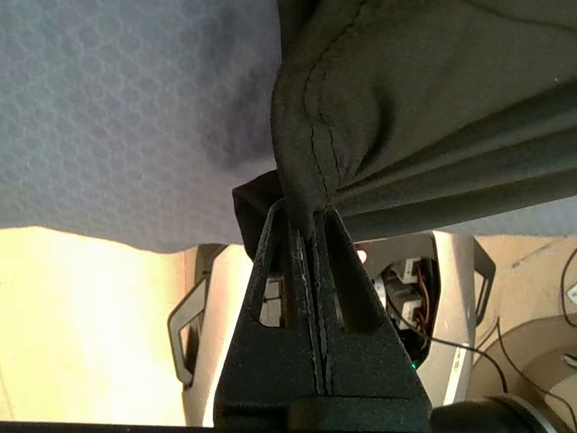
Operator: Estimate the real-world distance between point [543, 254] and point [254, 35]. Report lengths in inches. Round it. Number only.
Robot: 39
Operator: Which object lies further away from the lens, point [8, 178] or point [254, 35]?
Robot: point [8, 178]
Operator: Tell me how far into the scene point [238, 112] sits, measured from the camera. Report lengths in inches. Round it. Number only.
Robot: 6
Operator: Tell me the distance between the camera and point [374, 134]. Report lengths in inches. Round it. Number only.
Robot: 6
Operator: How far is point [475, 319] away from point [374, 134]? Report lengths in inches. Round it. Number only.
Robot: 26
Operator: What's the depth of point [543, 254] in this frame? Report lengths in inches. Round it. Number only.
Robot: 36
Operator: Please tell me the depth of point [475, 319] as seen from the camera. Report lengths in inches. Round it. Number only.
Robot: 27
Operator: Point [389, 216] is how far from the camera? Report lengths in inches. Round it. Number only.
Robot: 7
